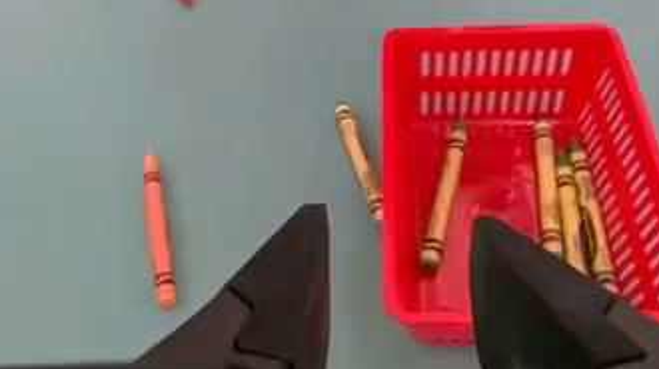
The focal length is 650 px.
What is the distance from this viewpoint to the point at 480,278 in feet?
0.32

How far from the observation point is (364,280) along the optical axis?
30.3cm

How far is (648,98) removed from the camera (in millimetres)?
351

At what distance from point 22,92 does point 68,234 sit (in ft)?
0.38

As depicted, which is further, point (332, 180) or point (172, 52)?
point (172, 52)

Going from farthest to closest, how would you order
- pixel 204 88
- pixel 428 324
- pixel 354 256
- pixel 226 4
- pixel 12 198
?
pixel 226 4
pixel 204 88
pixel 12 198
pixel 354 256
pixel 428 324

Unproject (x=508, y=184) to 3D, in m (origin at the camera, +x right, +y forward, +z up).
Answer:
(0.090, 0.325, 0.000)

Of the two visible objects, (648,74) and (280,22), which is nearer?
(648,74)

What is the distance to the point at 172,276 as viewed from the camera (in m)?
0.30

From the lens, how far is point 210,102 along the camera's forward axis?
374 mm

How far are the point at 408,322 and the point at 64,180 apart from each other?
0.695 feet

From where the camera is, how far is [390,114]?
0.931 feet

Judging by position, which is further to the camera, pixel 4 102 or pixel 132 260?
pixel 4 102

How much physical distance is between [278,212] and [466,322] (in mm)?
127

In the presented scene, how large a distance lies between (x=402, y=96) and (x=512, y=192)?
73 millimetres

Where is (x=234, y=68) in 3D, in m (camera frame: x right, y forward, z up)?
(-0.057, 0.389, 0.070)

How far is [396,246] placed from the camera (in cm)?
25.2

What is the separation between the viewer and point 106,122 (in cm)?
37.1

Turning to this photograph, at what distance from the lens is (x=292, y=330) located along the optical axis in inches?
2.68

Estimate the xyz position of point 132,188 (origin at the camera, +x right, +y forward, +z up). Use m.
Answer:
(-0.103, 0.342, -0.002)

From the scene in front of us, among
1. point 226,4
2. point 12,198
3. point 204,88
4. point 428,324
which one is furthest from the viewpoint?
point 226,4

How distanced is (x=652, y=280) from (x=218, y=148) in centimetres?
22.0

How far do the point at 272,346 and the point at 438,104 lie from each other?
0.29 m
